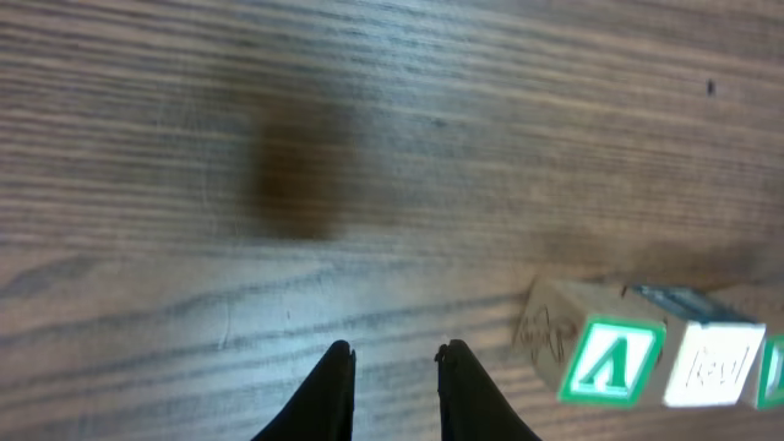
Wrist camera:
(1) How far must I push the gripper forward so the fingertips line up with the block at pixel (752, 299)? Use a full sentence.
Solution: Only counting the approach direction, the block at pixel (752, 299) is forward of the fingertip plane by 6.4 centimeters.
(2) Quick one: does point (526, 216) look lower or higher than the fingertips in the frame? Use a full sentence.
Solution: In the frame, point (526, 216) appears higher than the fingertips.
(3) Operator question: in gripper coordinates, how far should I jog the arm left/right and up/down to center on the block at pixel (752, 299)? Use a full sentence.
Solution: The in-plane displacement from the gripper axis to the block at pixel (752, 299) amounts to 15.1 centimeters to the right and 3.0 centimeters down.
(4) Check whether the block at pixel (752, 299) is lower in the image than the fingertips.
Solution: No.
